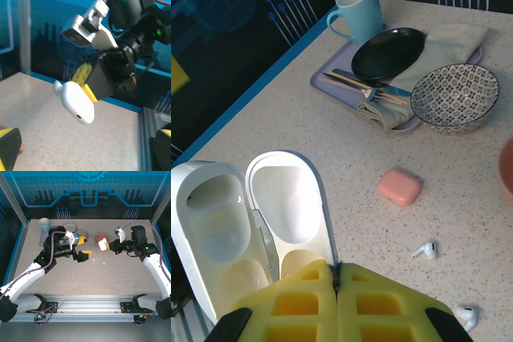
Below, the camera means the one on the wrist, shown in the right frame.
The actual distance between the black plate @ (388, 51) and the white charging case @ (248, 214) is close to 0.560 meters.
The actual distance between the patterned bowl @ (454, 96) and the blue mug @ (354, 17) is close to 0.281 meters.
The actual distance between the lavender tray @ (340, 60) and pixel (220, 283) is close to 0.632 meters.
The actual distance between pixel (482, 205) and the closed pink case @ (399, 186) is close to 0.108 meters.
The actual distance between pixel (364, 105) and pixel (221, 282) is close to 0.429 meters.
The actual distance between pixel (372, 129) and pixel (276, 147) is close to 0.210 meters.
